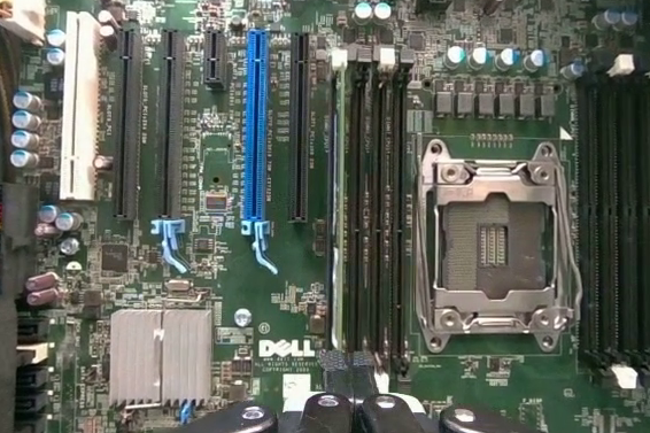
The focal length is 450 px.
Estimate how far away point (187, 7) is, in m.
0.222
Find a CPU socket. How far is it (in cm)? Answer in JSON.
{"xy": [495, 267], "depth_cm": 22.1}
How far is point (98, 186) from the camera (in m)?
0.217
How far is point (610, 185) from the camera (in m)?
0.224
